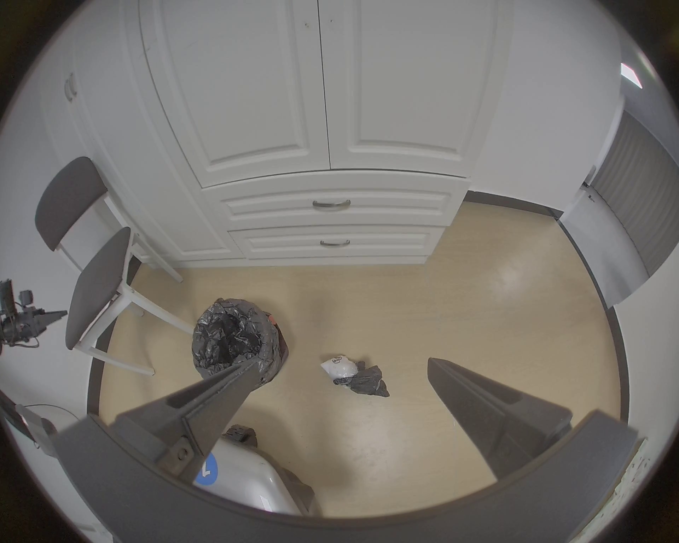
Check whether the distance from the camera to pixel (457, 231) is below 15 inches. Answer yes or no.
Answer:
no
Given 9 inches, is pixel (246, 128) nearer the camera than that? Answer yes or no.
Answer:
no
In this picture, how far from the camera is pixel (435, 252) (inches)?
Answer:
33.3
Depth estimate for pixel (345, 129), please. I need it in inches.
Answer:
13.8
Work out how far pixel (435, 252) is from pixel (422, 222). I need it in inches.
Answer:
13.9
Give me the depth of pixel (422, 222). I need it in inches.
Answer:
22.1
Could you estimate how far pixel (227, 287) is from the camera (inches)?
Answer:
30.5
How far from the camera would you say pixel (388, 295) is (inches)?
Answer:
28.7
